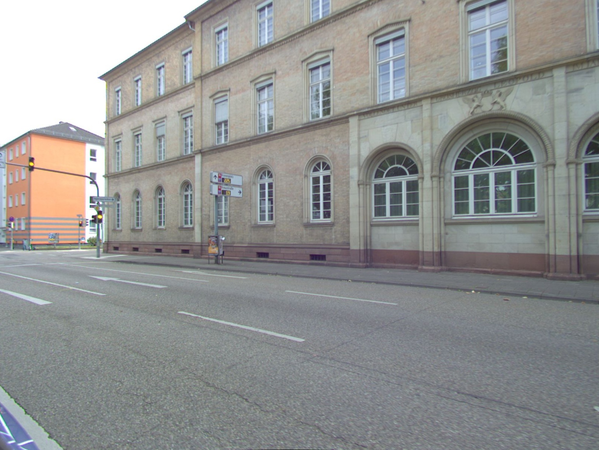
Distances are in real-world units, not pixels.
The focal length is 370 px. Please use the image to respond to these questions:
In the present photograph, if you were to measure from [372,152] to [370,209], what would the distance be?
6.92 ft

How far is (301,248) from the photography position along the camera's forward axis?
16093mm

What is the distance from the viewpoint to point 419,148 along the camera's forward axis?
1297cm

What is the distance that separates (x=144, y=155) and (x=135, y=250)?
21.3ft

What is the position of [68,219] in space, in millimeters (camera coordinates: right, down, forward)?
(-26260, -594, 41913)

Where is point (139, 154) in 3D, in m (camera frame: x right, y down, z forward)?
(-11.37, -4.87, 26.35)

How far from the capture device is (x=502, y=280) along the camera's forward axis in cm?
1059

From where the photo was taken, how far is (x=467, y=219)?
1228cm

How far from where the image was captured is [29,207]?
39365 millimetres

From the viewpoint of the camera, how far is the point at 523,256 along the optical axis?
11.3 m

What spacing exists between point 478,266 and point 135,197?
75.1 feet

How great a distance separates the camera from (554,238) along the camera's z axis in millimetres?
10493

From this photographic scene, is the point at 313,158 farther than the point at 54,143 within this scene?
No

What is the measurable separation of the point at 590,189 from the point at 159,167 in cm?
2211

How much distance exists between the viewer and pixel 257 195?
18.3 m

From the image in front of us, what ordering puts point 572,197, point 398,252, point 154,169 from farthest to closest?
point 154,169 > point 398,252 > point 572,197

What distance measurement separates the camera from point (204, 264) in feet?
60.3

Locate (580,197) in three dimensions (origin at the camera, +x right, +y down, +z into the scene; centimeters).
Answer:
(766, -73, 1034)

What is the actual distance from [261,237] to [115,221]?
53.6 feet

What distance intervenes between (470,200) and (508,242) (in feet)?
5.59

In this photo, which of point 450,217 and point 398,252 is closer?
point 450,217

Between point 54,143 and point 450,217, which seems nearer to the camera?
point 450,217

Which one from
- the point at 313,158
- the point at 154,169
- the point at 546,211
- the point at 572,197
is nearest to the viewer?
the point at 572,197
